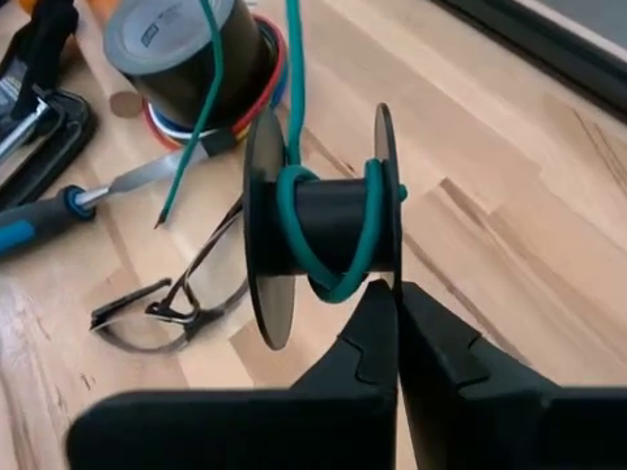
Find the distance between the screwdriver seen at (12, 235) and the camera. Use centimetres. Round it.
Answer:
Maybe 35 centimetres.
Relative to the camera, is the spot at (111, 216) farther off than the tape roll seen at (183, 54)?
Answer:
Yes.
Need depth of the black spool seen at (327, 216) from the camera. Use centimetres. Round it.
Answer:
Close to 11 centimetres.
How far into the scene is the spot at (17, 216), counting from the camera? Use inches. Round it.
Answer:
The spot at (17, 216) sits about 14 inches away.
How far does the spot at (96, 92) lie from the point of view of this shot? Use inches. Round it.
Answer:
Its depth is about 17 inches.
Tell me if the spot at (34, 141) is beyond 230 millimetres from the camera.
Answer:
Yes.
